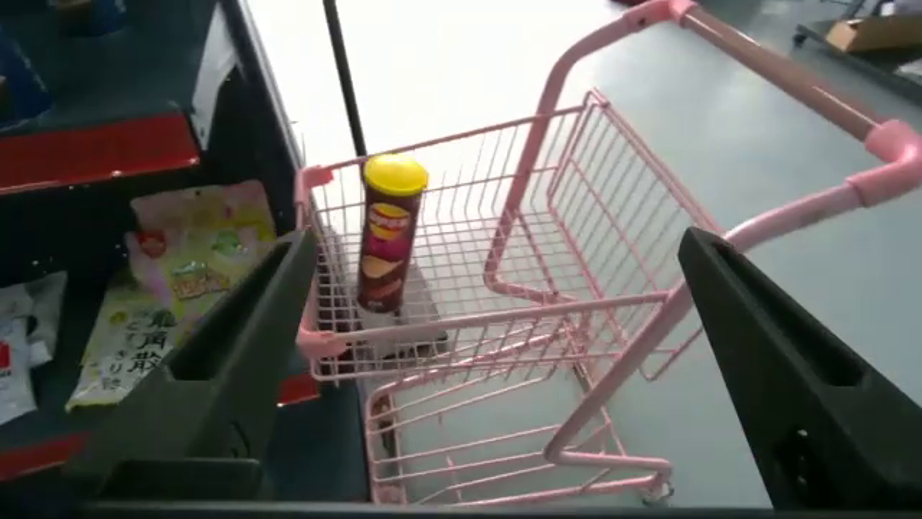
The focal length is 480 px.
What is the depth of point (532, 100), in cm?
225.7
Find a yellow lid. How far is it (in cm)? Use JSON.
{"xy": [395, 173], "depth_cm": 50.8}
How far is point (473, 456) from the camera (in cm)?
108.0
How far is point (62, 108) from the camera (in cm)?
38.0
